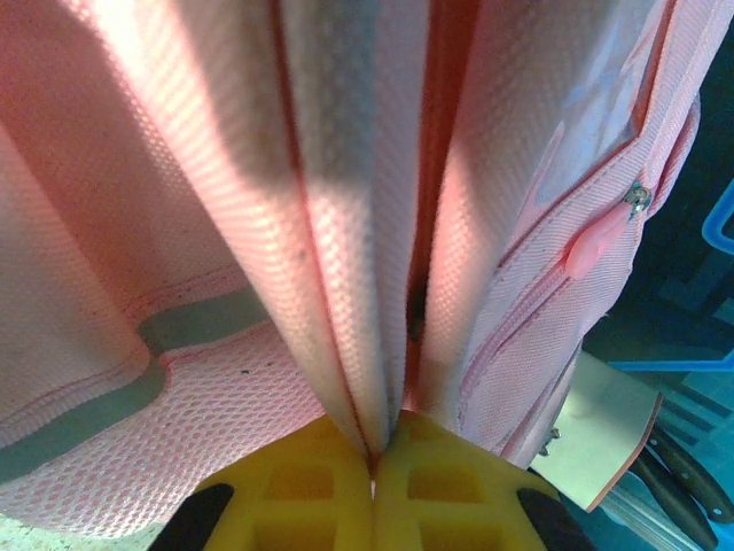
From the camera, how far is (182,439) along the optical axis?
0.322ft

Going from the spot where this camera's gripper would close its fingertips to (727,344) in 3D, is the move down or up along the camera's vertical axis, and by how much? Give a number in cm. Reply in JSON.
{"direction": "down", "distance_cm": 5.3}

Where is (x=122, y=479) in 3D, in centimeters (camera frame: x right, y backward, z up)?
(-5.1, -9.3, -4.3)

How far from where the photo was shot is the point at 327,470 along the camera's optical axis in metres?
0.070

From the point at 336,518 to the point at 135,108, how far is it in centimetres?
6.5

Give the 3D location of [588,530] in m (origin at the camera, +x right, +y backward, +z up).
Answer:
(0.402, -0.799, -0.463)

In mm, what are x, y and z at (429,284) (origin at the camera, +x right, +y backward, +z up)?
(11, -78, -2)

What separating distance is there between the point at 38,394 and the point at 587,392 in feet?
1.723

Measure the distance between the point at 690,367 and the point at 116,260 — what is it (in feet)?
2.371

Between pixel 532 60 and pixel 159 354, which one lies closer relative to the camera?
pixel 532 60

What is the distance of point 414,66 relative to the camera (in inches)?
2.13

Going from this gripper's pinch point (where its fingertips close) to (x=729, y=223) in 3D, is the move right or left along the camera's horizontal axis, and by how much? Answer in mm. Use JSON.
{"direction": "right", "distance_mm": 388}

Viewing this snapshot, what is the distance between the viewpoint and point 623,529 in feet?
2.603

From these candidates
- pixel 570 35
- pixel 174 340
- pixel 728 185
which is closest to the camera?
pixel 570 35

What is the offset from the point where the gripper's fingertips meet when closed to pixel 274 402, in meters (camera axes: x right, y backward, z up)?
(-0.023, -0.011, 0.005)

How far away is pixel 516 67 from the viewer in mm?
61

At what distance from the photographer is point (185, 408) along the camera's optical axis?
97 millimetres

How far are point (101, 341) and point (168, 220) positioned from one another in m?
0.025

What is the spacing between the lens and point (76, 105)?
6.6 cm

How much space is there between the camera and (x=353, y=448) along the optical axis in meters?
0.074

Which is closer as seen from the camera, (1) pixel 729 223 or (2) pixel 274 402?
(2) pixel 274 402

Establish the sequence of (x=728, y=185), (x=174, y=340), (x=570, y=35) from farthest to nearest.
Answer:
(x=728, y=185) → (x=174, y=340) → (x=570, y=35)

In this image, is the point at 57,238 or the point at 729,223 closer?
the point at 57,238

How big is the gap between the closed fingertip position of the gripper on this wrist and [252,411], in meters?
0.029

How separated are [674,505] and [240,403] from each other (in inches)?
23.33

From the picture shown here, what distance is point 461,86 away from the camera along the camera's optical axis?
0.062m

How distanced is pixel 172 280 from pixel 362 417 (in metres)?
0.045
